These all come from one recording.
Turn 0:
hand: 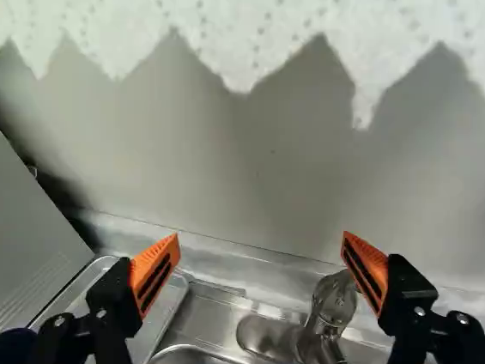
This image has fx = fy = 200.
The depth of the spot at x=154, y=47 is 24.0 cm.
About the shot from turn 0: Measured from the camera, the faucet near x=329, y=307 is 21.2 cm away.
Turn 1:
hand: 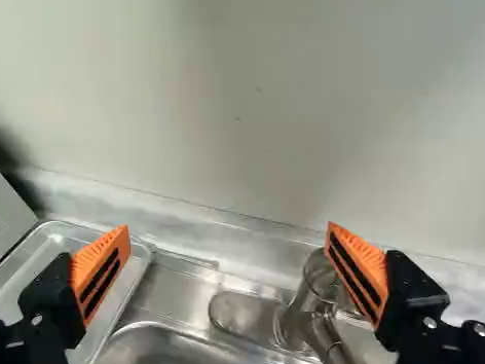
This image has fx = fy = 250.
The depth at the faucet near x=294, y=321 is 30.9 cm.
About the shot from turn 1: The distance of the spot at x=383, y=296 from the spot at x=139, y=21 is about 28.4 cm.
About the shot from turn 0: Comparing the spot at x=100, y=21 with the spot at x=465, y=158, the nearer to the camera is the spot at x=465, y=158.
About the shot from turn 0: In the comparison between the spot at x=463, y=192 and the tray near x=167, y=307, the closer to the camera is the spot at x=463, y=192.
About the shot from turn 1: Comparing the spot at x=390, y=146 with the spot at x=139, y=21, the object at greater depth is the spot at x=390, y=146.
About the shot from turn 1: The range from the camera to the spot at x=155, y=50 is 23.9 cm.
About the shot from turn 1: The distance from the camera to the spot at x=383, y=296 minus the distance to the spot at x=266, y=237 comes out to -25.6 cm.
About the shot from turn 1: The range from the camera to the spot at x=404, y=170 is 27.6 cm.
